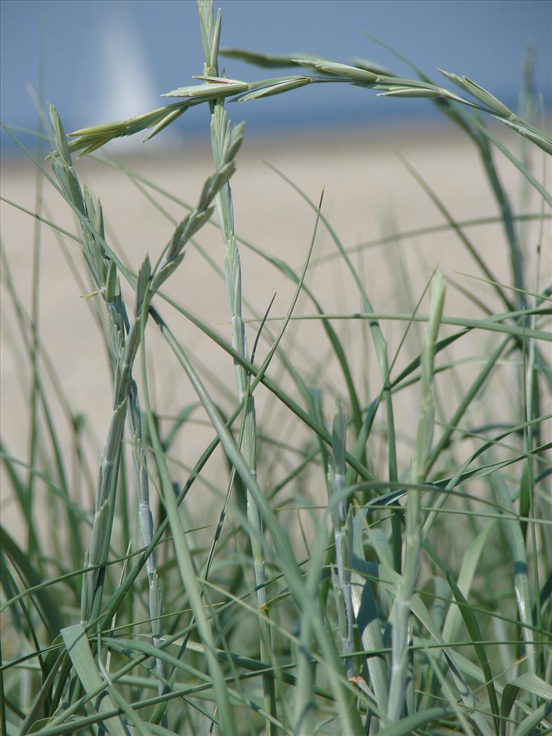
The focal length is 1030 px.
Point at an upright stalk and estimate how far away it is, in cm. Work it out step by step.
Pixel: (412, 513)
Edges: (395, 719), (439, 270)
Size in the image = sqrt((439 - 395)^2 + (719 - 270)^2) = 451 px
Actual size: about 22.0 cm
Distance = focal length * actual size / size in the image = 1030 * 22.0 / 451 = 50.2 cm
